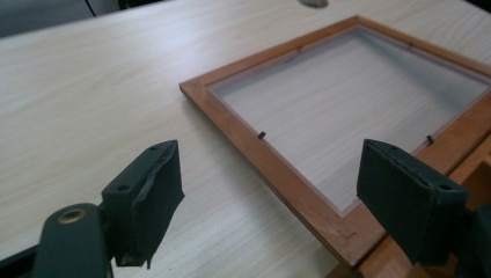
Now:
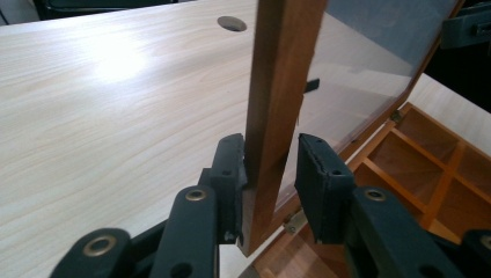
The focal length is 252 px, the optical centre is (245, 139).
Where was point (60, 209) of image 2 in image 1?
hidden
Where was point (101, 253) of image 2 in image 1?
on the gripper
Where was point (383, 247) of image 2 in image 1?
on the gripper
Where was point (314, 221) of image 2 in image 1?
on the gripper
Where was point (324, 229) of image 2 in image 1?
on the gripper
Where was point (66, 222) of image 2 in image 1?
hidden
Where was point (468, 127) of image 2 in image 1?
out of view
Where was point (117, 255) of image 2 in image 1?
on the gripper
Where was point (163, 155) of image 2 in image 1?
hidden
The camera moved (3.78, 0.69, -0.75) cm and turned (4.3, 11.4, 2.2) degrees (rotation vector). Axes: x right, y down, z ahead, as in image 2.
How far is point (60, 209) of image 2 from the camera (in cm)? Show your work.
In image 1: hidden, so can't triangulate
Estimated depth: about 18.0 cm
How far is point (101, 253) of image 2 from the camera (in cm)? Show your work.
In image 1: it moves with the camera, so can't triangulate
Estimated depth: about 5.2 cm
